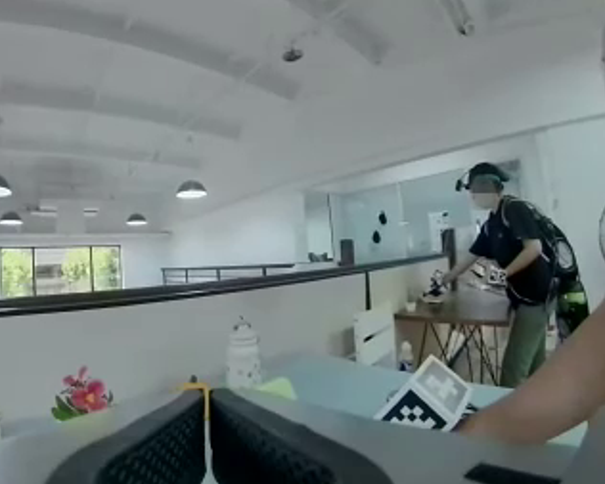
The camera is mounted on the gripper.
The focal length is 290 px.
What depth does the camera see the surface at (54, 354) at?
0.42 metres
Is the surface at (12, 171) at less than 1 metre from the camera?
no
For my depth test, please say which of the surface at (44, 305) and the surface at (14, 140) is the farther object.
the surface at (14, 140)
